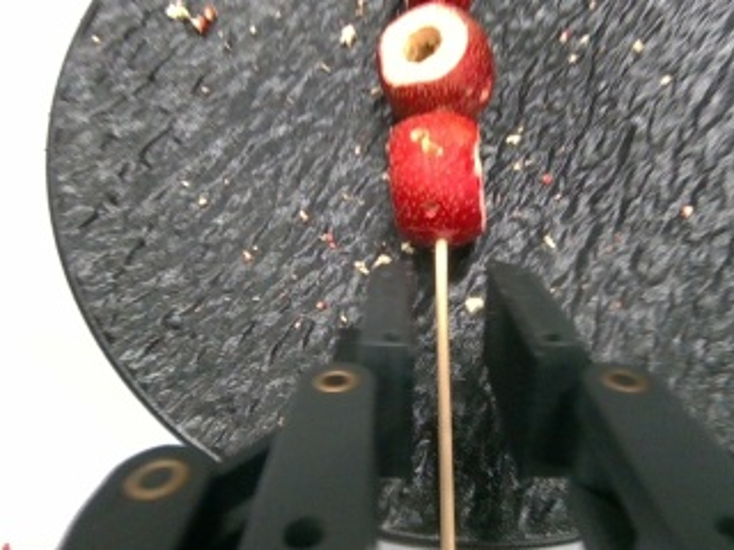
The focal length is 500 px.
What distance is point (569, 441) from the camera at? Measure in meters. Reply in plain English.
The z-distance from the camera to point (569, 441) is 0.073 meters.

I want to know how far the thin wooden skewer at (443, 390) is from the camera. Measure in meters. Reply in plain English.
The thin wooden skewer at (443, 390) is at a depth of 0.097 meters.

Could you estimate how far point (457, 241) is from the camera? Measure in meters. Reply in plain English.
The distance from the camera to point (457, 241) is 0.102 meters.

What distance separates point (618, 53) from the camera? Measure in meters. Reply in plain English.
Point (618, 53) appears at a camera distance of 0.145 meters.

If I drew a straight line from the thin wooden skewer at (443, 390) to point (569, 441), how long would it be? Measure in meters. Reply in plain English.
The distance separating the thin wooden skewer at (443, 390) and point (569, 441) is roughly 0.028 meters.

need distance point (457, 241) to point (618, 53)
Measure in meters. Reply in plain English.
The estimated distance from point (618, 53) to point (457, 241) is 0.093 meters.

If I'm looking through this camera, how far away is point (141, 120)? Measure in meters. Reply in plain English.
The estimated depth of point (141, 120) from the camera is 0.132 meters.

